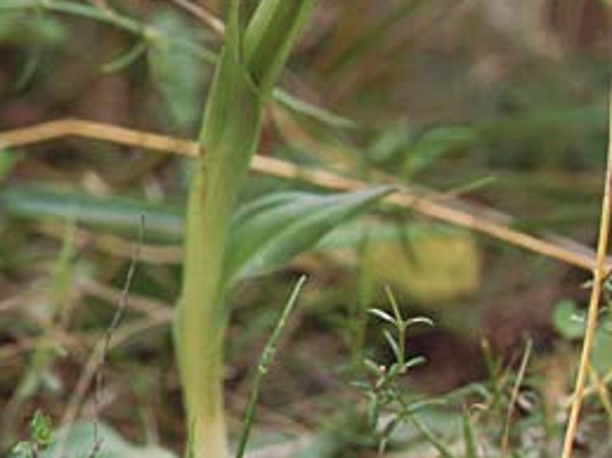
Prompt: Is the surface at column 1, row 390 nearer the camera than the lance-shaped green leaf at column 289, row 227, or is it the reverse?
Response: The lance-shaped green leaf at column 289, row 227.

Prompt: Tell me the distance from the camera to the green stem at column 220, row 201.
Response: 47.2 cm.

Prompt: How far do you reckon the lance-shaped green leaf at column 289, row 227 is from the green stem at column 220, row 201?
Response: 1.7 cm.

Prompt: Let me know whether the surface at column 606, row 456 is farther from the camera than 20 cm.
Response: Yes.

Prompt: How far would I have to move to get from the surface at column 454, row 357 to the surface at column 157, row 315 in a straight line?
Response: 7.5 cm.

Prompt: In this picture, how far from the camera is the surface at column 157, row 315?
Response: 58.3 cm.

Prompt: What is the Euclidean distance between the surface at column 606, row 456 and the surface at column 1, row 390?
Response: 13.9 cm.

